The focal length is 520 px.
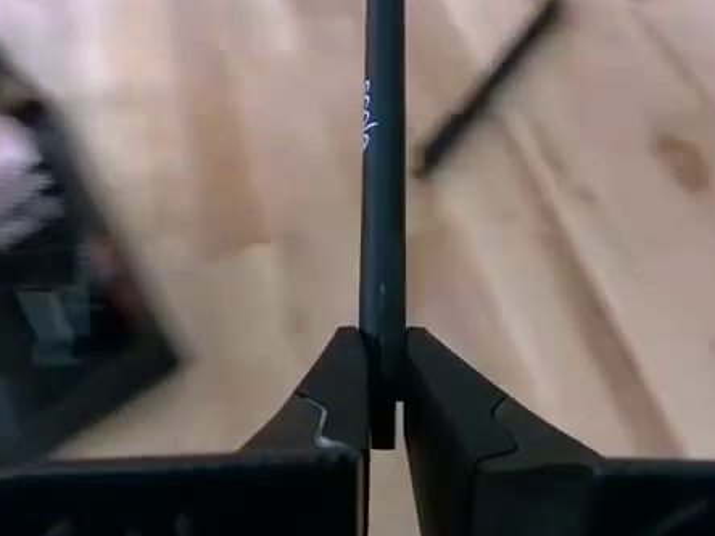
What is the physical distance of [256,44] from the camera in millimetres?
308

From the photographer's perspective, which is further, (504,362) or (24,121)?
(24,121)

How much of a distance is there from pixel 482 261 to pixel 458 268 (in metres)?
0.011

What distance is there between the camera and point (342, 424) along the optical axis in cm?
6.6

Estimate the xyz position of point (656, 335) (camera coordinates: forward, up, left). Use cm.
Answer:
(21.0, -2.7, -12.0)

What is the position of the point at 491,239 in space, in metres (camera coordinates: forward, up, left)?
(0.236, 0.013, -0.061)

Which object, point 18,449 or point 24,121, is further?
point 24,121

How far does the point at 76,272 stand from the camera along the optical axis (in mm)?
233

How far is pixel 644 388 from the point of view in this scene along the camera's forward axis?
0.661ft

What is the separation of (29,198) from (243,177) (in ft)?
0.341

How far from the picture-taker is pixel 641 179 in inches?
9.42

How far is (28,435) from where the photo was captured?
0.689 feet

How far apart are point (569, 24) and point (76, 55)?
0.972ft

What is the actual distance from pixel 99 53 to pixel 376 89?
28.9 cm

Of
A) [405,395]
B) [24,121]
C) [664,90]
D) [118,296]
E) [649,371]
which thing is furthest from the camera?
[24,121]

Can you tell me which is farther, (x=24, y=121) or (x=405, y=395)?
(x=24, y=121)

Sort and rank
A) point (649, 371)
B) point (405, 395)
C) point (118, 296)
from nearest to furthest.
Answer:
point (405, 395) → point (649, 371) → point (118, 296)

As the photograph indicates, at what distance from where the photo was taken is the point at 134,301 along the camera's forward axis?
0.761 feet

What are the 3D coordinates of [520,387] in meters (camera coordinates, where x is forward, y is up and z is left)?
(0.208, -0.047, -0.065)

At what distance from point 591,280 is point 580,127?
0.081m

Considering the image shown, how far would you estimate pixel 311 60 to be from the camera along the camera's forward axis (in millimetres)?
296

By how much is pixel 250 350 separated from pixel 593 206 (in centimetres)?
16.7

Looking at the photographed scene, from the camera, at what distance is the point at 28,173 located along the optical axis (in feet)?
0.850
